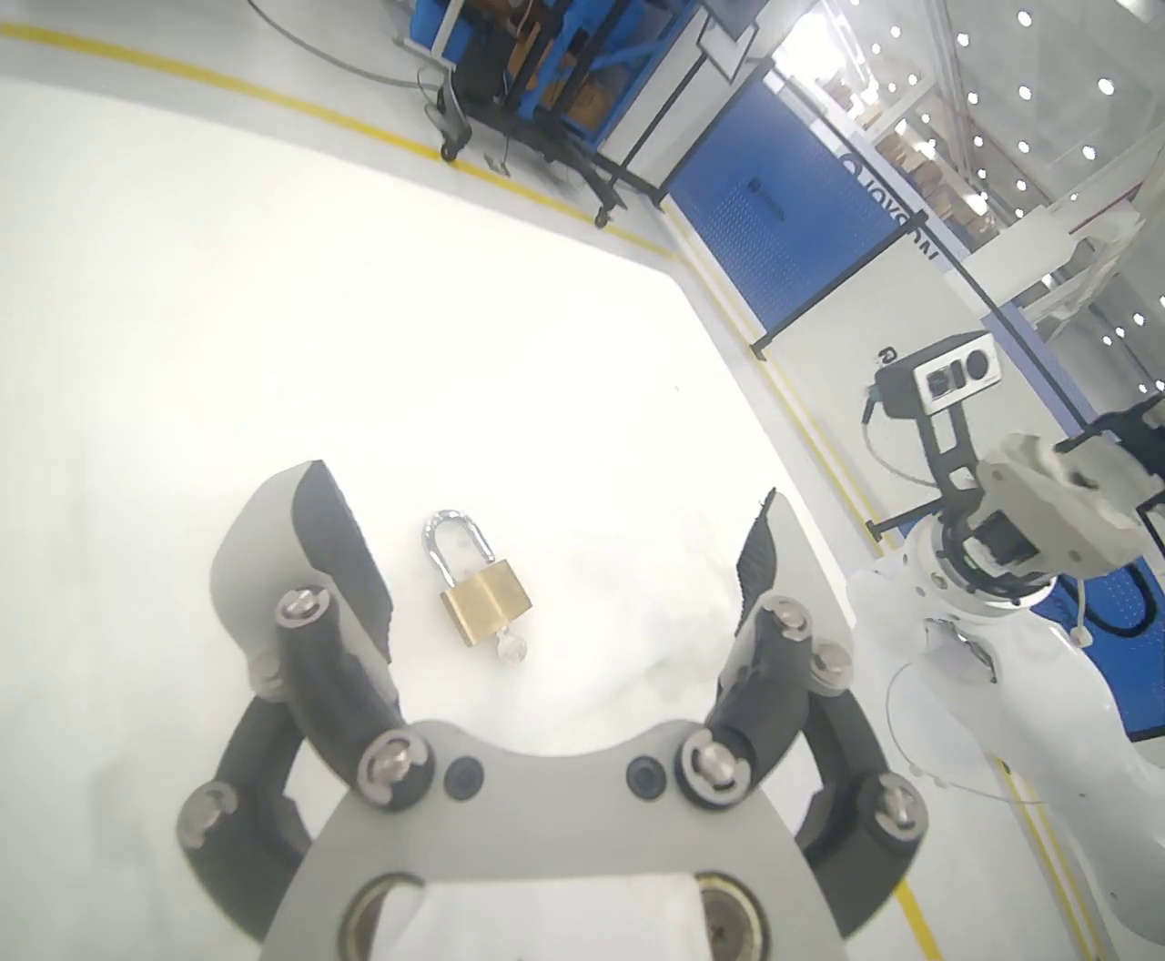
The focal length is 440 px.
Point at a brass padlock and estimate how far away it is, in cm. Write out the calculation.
Location: (487, 601)
Opposite edges: (438, 511), (519, 661)
Span in the image = sqrt((519 - 438)**2 + (661 - 511)**2) = 170 px
Actual span ~ 9.9 cm
Distance from the camera = focal length * actual span / span in the image = 440 * 9.9 / 170 = 25.6 cm
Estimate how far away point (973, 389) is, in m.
0.250
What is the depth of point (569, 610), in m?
0.288
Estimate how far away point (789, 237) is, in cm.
280.5
